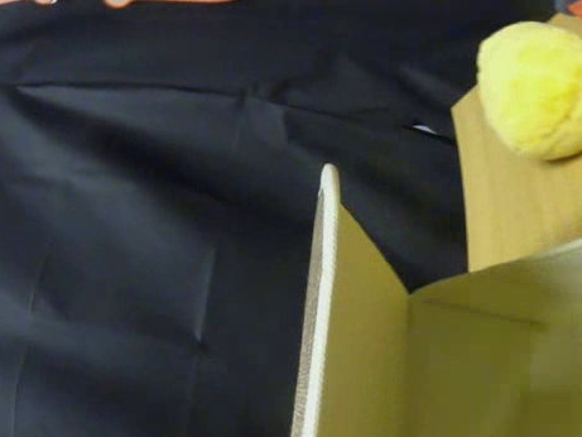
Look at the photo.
The z-distance from the camera to pixel x=0, y=302 is 73 centimetres.
When pixel x=240, y=140 and the yellow round plush at x=548, y=89 are compared by camera distance, the farther is pixel x=240, y=140.
The estimated depth of pixel x=138, y=248 from the camera is 81 centimetres.
Between pixel x=511, y=186 and pixel x=405, y=176, the lens is nearest to pixel x=511, y=186.
Seen from the camera, pixel x=206, y=270 lies at a depth of 81 centimetres.
